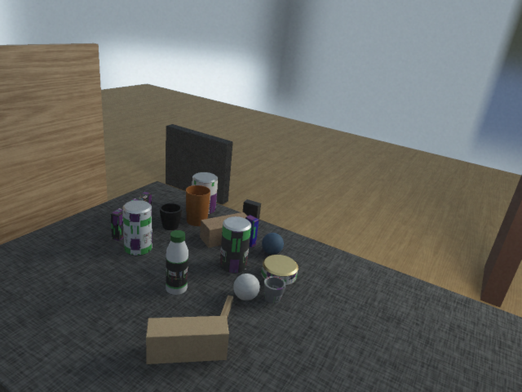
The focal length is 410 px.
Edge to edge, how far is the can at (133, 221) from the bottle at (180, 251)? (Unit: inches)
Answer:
~5.0 inches
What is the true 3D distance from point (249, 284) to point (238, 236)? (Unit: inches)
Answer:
~4.6 inches
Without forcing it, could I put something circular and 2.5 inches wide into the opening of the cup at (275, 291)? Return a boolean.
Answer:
False
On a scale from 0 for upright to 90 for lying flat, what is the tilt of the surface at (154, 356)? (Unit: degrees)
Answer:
~0°
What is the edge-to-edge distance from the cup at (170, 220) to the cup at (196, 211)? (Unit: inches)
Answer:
~0.7 inches
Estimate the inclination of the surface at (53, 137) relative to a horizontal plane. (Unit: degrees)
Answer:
~90°
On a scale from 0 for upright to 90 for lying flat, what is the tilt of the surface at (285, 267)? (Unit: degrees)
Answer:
~90°
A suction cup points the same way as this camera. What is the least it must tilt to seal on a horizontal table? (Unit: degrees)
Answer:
~65°
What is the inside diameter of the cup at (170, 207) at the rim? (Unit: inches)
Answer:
~2.0 inches
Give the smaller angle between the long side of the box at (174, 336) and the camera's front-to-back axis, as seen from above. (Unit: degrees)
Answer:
~78°
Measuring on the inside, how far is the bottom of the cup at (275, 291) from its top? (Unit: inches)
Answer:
~1.5 inches
